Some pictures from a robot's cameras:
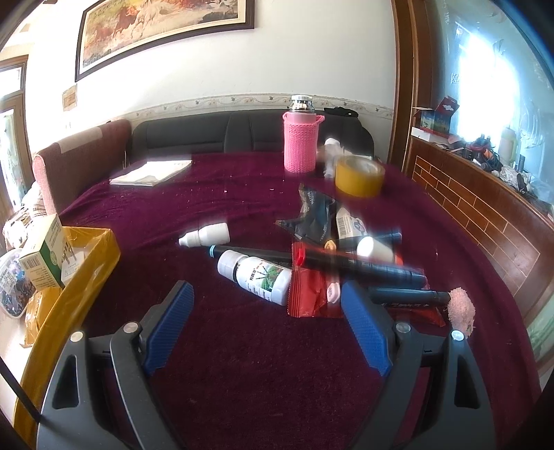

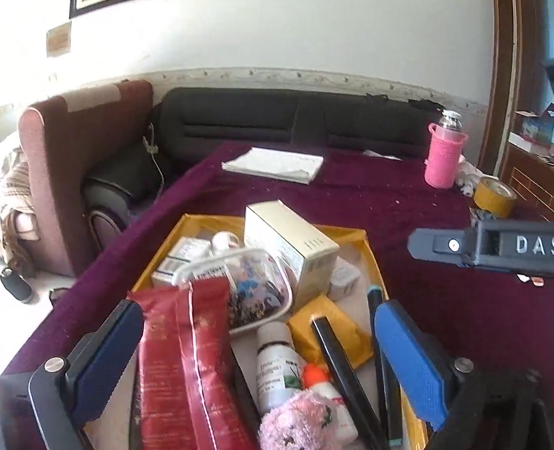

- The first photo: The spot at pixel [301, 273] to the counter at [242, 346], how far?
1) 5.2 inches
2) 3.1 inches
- 2) 3.1 inches
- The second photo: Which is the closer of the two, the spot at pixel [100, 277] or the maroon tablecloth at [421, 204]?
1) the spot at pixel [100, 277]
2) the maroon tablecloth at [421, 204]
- 1) the spot at pixel [100, 277]
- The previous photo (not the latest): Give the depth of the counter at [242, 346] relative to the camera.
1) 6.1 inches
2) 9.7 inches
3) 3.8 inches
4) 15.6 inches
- 1) 6.1 inches
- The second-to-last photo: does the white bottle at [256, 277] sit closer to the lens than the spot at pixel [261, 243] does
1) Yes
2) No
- 1) Yes
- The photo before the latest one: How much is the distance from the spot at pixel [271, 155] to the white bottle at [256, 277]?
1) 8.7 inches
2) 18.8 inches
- 2) 18.8 inches
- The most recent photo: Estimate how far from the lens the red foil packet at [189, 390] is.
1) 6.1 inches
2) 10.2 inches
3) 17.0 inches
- 1) 6.1 inches
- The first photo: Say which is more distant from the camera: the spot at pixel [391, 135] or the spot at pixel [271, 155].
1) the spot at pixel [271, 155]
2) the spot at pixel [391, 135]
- 2) the spot at pixel [391, 135]
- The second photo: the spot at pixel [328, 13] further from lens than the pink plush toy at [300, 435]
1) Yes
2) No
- 1) Yes
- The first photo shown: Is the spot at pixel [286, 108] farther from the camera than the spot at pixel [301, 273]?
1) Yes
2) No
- 1) Yes
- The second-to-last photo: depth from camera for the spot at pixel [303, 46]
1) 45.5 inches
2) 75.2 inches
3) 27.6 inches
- 1) 45.5 inches
